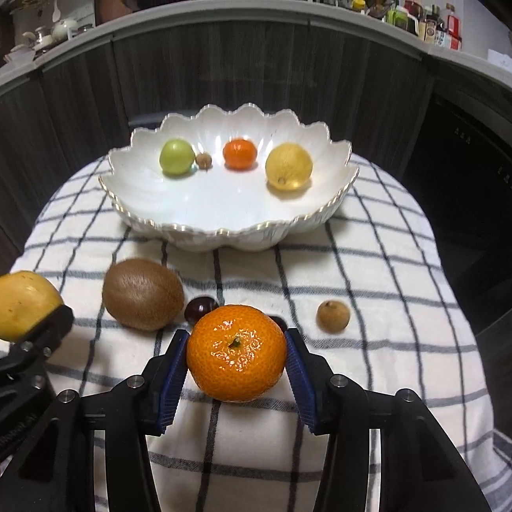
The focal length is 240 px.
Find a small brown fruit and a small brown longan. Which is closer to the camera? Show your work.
Small brown fruit: pixel (203, 160), depth ≈ 30.1 cm
Small brown longan: pixel (333, 316), depth ≈ 17.2 cm
Depths: 17.2 < 30.1
Closer to the camera: small brown longan
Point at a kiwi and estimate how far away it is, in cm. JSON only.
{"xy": [142, 294], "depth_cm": 15.9}
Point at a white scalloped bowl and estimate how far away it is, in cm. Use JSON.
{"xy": [232, 232], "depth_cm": 17.0}
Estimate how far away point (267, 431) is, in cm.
14.0
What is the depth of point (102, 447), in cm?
12.5
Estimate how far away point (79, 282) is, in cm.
21.4
